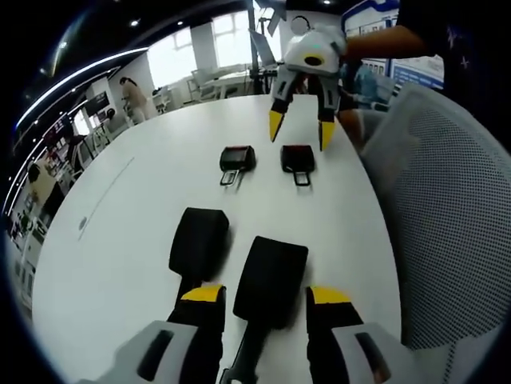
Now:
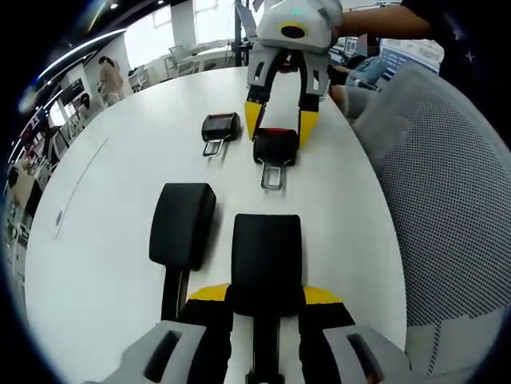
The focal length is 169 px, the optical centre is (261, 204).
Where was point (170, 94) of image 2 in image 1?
[192, 120]
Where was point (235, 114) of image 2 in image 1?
[249, 147]
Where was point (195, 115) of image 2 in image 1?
[215, 143]
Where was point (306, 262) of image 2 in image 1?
[304, 282]
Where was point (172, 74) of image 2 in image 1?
[195, 97]
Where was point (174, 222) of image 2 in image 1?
[192, 240]
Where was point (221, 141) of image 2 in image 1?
[236, 172]
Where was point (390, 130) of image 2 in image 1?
[394, 155]
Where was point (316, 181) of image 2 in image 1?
[320, 209]
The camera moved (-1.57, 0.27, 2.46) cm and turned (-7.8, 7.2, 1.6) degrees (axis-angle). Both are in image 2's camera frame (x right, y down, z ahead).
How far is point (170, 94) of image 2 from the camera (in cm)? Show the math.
In image 1: (192, 120)
Lens distortion: too large to triangulate
Estimated depth ≈ 37.6 cm
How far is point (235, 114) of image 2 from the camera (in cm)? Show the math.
In image 1: (249, 147)
Lens distortion: too large to triangulate
Estimated depth ≈ 21.6 cm
